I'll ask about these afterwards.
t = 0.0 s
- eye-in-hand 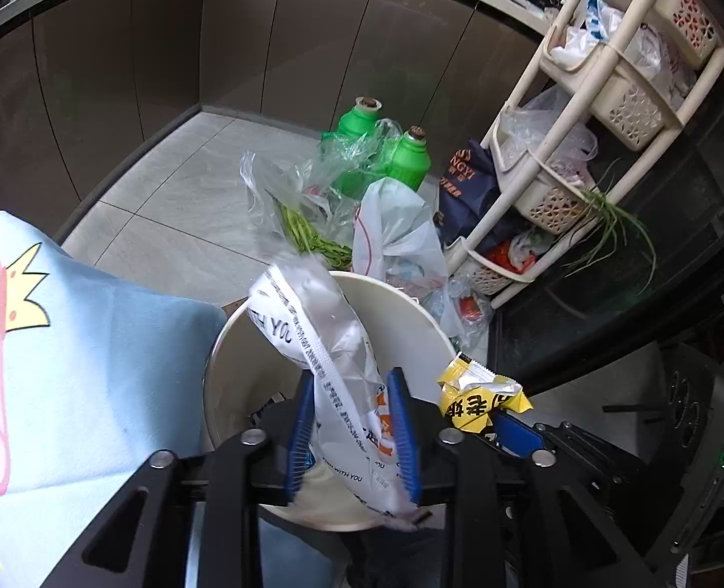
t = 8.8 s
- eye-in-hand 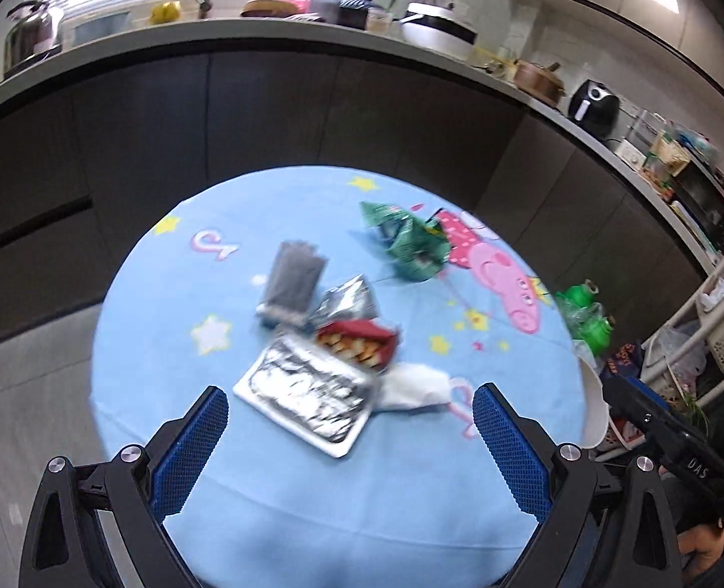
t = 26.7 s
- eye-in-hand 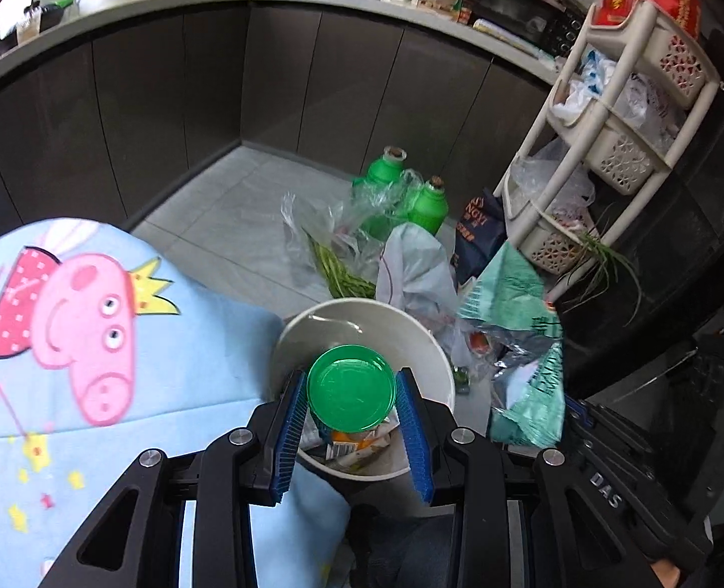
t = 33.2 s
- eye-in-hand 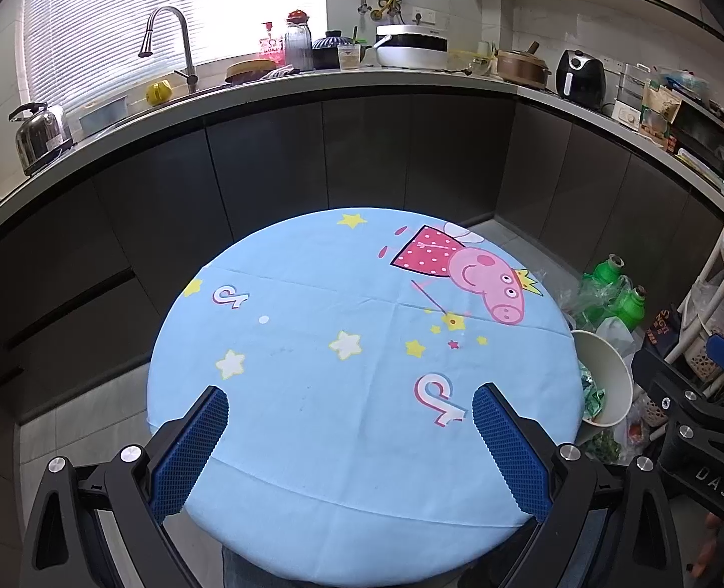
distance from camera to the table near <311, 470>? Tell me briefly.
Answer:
Estimated at 9.6 inches.
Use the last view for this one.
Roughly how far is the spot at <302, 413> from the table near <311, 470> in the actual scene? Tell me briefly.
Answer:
~2.4 inches
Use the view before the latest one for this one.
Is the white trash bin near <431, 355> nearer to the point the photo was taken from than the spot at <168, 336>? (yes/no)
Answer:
no
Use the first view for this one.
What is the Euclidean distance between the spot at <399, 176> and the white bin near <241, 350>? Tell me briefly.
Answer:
That's roughly 23.4 inches.
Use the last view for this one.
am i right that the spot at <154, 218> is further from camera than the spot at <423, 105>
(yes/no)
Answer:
no
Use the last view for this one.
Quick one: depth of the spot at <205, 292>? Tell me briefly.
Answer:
I'd estimate 16.2 inches.
